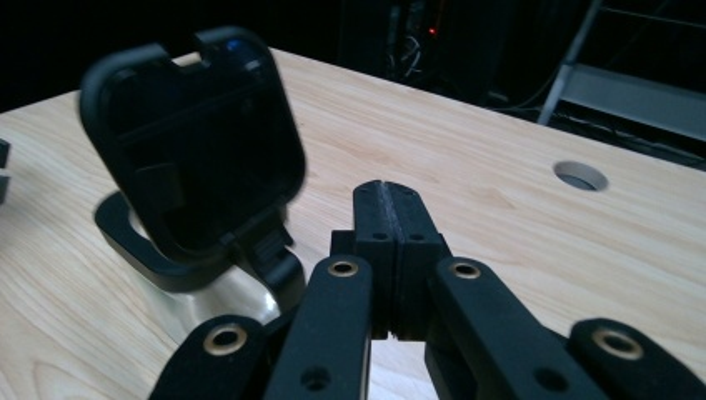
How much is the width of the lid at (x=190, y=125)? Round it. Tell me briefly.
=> Width-wise, the lid at (x=190, y=125) comes in at 6 cm.
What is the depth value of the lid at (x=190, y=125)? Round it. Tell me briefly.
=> The lid at (x=190, y=125) lies at roughly 12 cm from the camera.
